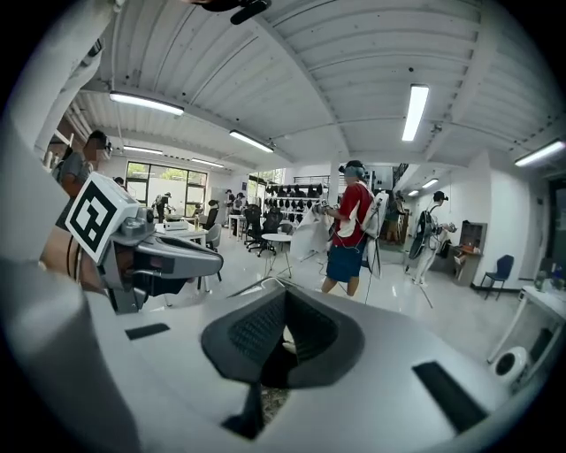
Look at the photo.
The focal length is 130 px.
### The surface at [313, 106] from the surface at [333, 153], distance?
~1.92 m

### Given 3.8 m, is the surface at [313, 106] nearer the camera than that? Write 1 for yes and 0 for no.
1

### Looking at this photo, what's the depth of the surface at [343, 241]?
~1.17 m

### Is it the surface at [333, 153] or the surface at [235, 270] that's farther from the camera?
the surface at [333, 153]

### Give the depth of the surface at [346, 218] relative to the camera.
~1.10 m

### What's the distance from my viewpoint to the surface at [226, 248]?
~3.17 m

